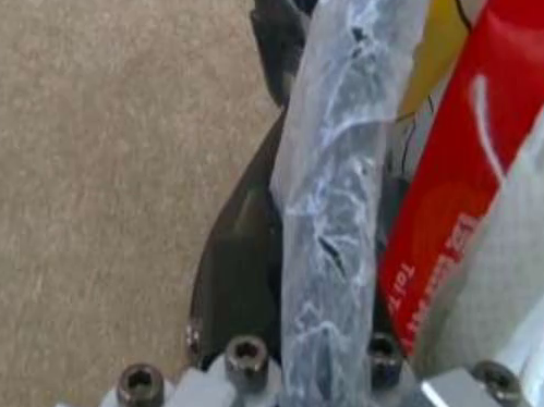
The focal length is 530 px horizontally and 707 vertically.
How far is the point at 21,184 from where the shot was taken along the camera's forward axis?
414mm

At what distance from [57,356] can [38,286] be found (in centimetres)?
4.4

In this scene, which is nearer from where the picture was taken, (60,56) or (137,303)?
(137,303)

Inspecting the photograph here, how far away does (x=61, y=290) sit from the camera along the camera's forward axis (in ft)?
1.271

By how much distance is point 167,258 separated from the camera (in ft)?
1.382

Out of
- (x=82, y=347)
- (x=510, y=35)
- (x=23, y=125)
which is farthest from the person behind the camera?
(x=23, y=125)

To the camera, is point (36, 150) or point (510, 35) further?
point (36, 150)

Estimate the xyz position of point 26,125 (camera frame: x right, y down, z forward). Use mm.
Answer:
(-213, -51, 442)

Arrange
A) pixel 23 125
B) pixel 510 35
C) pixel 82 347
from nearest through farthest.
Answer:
pixel 510 35 → pixel 82 347 → pixel 23 125

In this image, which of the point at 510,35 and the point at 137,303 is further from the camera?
the point at 137,303

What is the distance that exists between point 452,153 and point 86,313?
30.1 centimetres

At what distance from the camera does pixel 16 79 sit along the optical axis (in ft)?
1.498

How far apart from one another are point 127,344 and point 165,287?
0.150 ft

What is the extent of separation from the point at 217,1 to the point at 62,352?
0.308 m

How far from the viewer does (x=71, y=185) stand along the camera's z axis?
16.73 inches

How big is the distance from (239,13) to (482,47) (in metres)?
0.414

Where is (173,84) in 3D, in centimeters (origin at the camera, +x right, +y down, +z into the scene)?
(-9.3, -8.4, 49.6)

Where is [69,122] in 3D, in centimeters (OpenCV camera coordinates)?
(-17.9, -5.4, 45.3)

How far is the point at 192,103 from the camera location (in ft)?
1.616

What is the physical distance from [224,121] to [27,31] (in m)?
0.194

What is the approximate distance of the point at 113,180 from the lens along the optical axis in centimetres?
43.7

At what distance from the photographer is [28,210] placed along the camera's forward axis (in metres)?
0.406

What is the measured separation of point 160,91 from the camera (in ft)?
1.605
